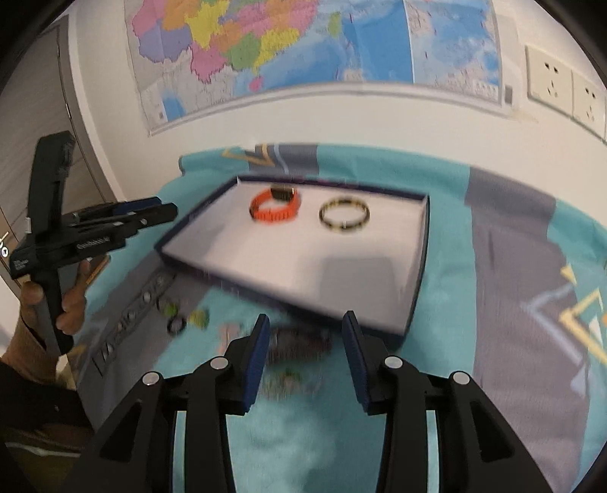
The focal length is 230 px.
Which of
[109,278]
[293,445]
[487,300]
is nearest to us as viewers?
[293,445]

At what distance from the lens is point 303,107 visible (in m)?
0.338

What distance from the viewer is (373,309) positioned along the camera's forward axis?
18.4 cm

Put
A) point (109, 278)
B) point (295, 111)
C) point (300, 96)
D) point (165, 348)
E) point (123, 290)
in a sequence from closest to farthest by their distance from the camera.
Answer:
point (165, 348) → point (123, 290) → point (109, 278) → point (300, 96) → point (295, 111)

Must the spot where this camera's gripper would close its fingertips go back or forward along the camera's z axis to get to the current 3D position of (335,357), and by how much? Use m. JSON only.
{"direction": "forward", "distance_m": 0.033}

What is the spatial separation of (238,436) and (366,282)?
167 mm

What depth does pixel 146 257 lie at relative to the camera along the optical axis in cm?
29.4

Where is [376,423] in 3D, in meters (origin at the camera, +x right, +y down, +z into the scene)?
(0.048, 0.107, 0.121)

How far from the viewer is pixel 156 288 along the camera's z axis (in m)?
0.245

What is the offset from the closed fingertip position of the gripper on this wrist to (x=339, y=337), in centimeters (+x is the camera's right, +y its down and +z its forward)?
(2.6, 2.2, 4.3)

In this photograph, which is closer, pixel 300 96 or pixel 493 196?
pixel 493 196

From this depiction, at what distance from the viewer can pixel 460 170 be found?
0.879 feet

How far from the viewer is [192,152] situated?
1.786 ft

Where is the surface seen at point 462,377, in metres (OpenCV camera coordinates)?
(0.056, 0.041, 0.061)

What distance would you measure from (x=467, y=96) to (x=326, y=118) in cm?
23.5

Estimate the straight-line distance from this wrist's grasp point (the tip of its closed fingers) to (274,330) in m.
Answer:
0.066

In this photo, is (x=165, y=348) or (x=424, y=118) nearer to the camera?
(x=165, y=348)

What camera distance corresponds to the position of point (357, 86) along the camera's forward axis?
0.895 feet

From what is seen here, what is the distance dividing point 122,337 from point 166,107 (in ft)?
2.017

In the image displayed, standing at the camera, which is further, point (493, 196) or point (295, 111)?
point (295, 111)

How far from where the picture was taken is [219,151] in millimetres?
479

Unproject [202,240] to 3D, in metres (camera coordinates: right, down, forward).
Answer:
(-0.138, -0.030, 0.292)

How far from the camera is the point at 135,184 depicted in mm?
887

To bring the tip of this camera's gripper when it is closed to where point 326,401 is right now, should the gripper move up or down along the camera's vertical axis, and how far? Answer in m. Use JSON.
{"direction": "down", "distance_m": 0.060}

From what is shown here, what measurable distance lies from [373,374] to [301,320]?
113mm

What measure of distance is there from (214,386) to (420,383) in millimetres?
67

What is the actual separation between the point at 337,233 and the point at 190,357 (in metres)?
0.199
